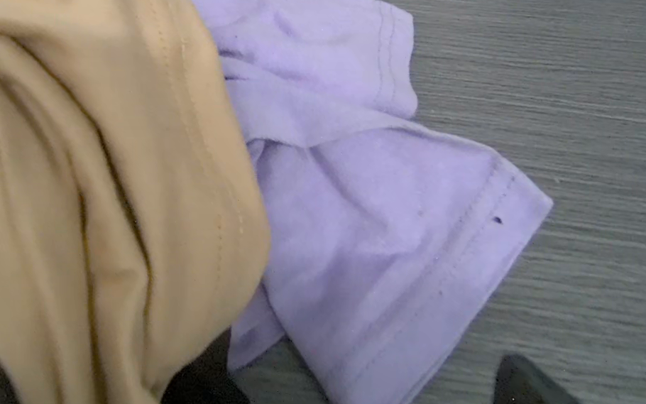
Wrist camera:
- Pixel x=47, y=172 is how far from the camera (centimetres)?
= 8.9
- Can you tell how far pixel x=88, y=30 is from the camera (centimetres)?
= 9.6
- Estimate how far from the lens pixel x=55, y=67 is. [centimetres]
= 9.5
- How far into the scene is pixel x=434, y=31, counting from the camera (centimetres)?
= 27.5
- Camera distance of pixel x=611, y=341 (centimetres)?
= 19.3
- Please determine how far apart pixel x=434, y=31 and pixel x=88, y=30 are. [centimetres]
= 22.1
